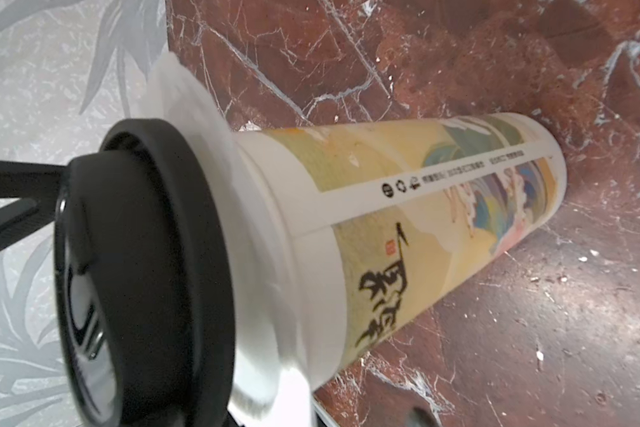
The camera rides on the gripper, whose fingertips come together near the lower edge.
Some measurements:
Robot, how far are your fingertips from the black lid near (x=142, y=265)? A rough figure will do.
2 inches
